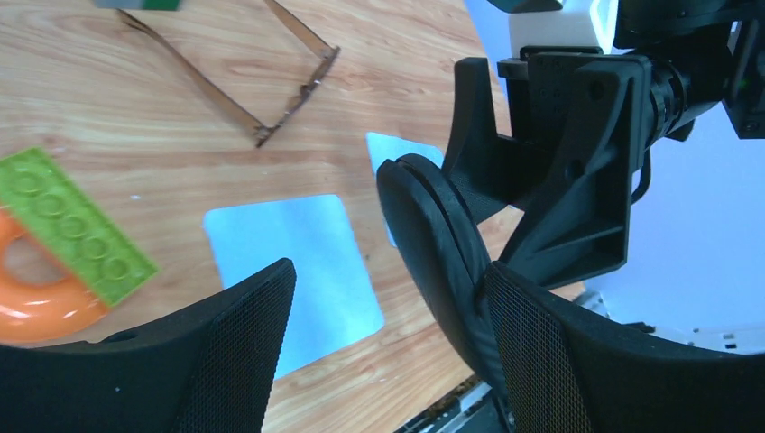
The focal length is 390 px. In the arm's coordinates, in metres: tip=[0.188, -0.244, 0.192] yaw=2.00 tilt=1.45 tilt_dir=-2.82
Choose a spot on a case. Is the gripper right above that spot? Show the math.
Case: pixel (437, 244)
Spot straight below the gripper: (219, 346)
Offset right in the picture ≈ 0.028 m
Offset up in the picture ≈ 0.020 m
Picture right, in the arm's axes = (cos(yaw), sin(yaw)) = (cos(2.00), sin(2.00)) = (-0.416, 0.909)
Picture up, in the arm's axes = (-sin(yaw), cos(yaw)) = (-0.909, -0.416)
Move = offset right * picture right + offset up * picture up = 0.028 * (-0.416, 0.909) + 0.020 * (-0.909, -0.416) = (-0.030, 0.017) m
New position = tip + move = (0.188, -0.244) + (-0.030, 0.017) = (0.158, -0.227) m
Distance to move = sqrt((-0.030)^2 + 0.017^2) = 0.034 m
Lined up (within 0.02 m)? 0.034 >= 0.02, so no
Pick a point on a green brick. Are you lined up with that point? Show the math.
Green brick: pixel (77, 225)
Spot straight below the gripper: (219, 346)
Offset right in the picture ≈ -0.103 m
Offset up in the picture ≈ 0.045 m
Picture right, in the arm's axes = (cos(yaw), sin(yaw)) = (cos(2.00), sin(2.00)) = (-0.416, 0.909)
Picture up, in the arm's axes = (-sin(yaw), cos(yaw)) = (-0.909, -0.416)
Move = offset right * picture right + offset up * picture up = -0.103 * (-0.416, 0.909) + 0.045 * (-0.909, -0.416) = (0.002, -0.112) m
New position = tip + move = (0.188, -0.244) + (0.002, -0.112) = (0.190, -0.356) m
Distance to move = sqrt(0.002^2 + (-0.112)^2) = 0.112 m
Lined up (within 0.02 m)? 0.112 >= 0.02, so no
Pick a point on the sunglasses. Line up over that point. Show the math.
Sunglasses: pixel (306, 92)
Spot straight below the gripper: (219, 346)
Offset right in the picture ≈ 0.013 m
Offset up in the picture ≈ 0.236 m
Picture right, in the arm's axes = (cos(yaw), sin(yaw)) = (cos(2.00), sin(2.00)) = (-0.416, 0.909)
Picture up, in the arm's axes = (-sin(yaw), cos(yaw)) = (-0.909, -0.416)
Move = offset right * picture right + offset up * picture up = 0.013 * (-0.416, 0.909) + 0.236 * (-0.909, -0.416) = (-0.220, -0.086) m
New position = tip + move = (0.188, -0.244) + (-0.220, -0.086) = (-0.032, -0.330) m
Distance to move = sqrt((-0.220)^2 + (-0.086)^2) = 0.236 m
Lined up before moving (within 0.02 m)? 0.236 >= 0.02, so no
